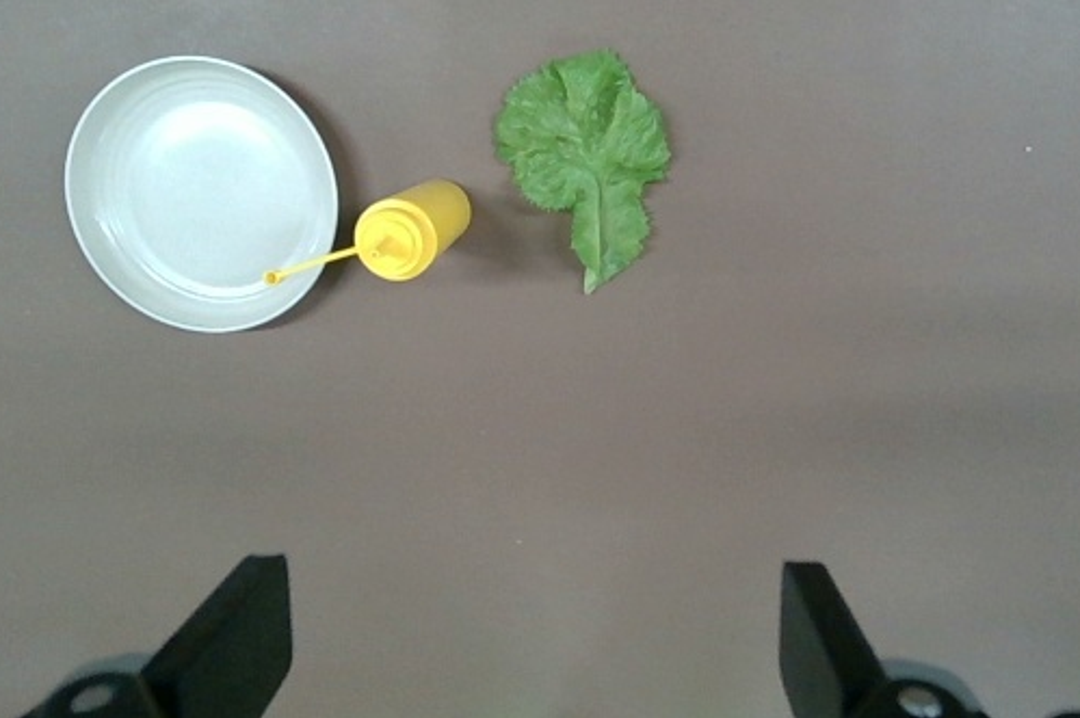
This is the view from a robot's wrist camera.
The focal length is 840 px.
To make the green lettuce leaf's bounding box enclose the yellow squeeze bottle @ (x=410, y=228) as well, do you extend it on the left or right side?
Answer:
Left.
For the slowest grab of the beige-white plate @ (x=200, y=191), should the gripper parked at the right or left edge of the picture be used?
Answer:
Right.
If the image is turned a quarter turn clockwise, does the yellow squeeze bottle @ (x=410, y=228) end up lower or higher than the green lettuce leaf?
Answer:
Higher.
